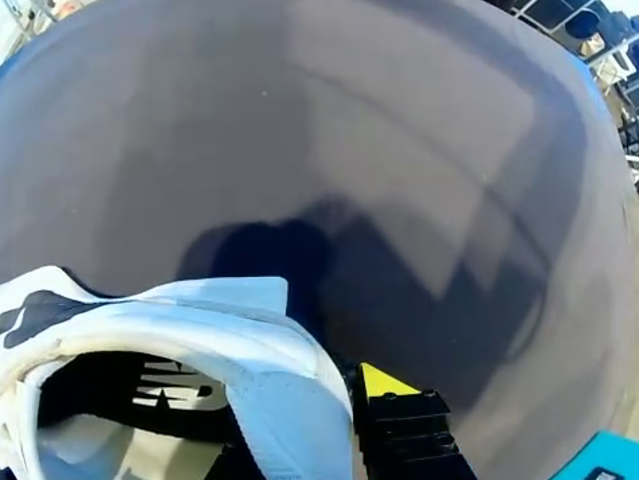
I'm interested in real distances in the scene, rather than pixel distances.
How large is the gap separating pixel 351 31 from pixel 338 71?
54 millimetres

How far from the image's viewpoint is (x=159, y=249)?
144 millimetres

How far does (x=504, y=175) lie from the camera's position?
0.190 m

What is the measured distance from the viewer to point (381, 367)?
153mm

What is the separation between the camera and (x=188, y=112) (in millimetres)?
158

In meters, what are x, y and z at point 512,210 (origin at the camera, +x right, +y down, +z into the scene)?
(0.151, -0.026, 0.186)

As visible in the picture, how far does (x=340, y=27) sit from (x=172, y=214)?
0.634ft

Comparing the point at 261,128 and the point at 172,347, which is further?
the point at 261,128

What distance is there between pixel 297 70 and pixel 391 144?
0.085 metres

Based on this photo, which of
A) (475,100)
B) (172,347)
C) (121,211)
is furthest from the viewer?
(475,100)

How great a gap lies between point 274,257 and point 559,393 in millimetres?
293

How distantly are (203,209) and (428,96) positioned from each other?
0.591 feet

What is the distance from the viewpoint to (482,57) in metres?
0.214

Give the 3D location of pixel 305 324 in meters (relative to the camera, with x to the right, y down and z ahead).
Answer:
(-0.008, 0.046, 0.151)

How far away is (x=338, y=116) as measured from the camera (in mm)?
173

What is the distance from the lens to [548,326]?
0.584 ft

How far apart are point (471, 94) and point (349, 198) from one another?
0.514ft

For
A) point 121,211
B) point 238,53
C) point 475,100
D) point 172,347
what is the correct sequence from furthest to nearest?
point 475,100
point 238,53
point 121,211
point 172,347

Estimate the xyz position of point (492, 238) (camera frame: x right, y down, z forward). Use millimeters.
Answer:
(124, -2, 178)

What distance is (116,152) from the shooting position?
147 mm

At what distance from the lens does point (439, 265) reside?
0.169 m

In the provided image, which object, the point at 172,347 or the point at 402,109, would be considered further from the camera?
the point at 402,109

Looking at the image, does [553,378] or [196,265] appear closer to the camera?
[196,265]
